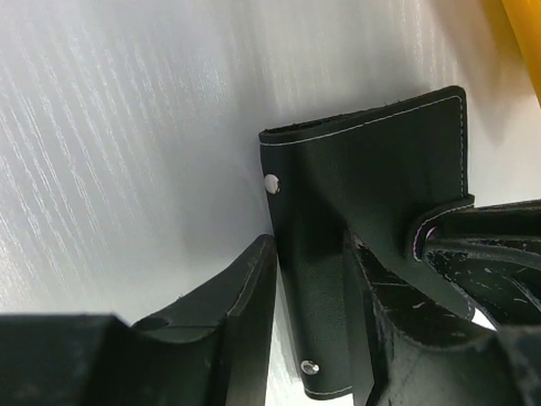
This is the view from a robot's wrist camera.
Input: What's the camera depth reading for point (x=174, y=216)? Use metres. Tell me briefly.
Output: Point (x=174, y=216) sits 0.138 metres from the camera.
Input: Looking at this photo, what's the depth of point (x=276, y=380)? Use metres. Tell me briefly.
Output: The depth of point (x=276, y=380) is 0.172 metres.
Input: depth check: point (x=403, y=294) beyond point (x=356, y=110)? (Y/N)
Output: N.
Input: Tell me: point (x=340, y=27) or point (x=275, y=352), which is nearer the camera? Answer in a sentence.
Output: When point (x=340, y=27) and point (x=275, y=352) are compared by distance to the camera, the closer is point (x=340, y=27).
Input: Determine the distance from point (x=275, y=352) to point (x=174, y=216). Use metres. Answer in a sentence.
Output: Measured in 3D, the distance from point (x=275, y=352) to point (x=174, y=216) is 0.068 metres.
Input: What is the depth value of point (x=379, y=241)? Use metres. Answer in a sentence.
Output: From the viewpoint of this photo, point (x=379, y=241) is 0.153 metres away.
